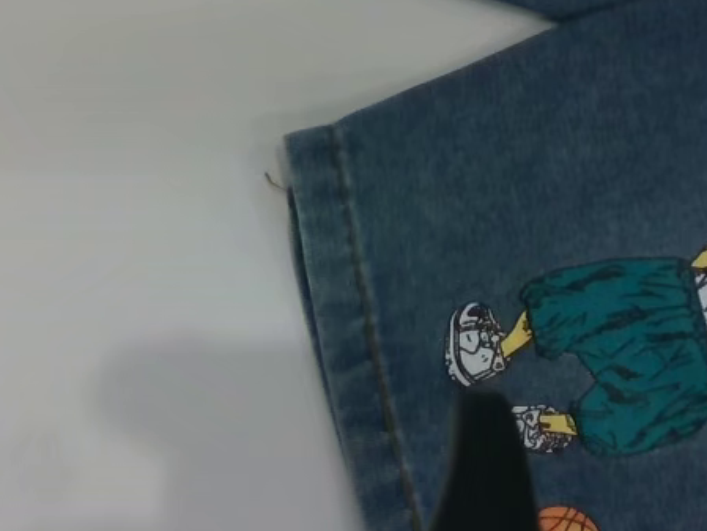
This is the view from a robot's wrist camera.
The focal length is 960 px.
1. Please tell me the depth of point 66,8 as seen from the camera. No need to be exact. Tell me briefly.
Its depth is about 306 mm.
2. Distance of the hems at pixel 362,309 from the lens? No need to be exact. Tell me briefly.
Roughly 288 mm.
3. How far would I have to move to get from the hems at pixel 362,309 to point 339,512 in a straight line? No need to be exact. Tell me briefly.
It comes to 59 mm.
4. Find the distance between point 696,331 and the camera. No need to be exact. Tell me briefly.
296 mm.
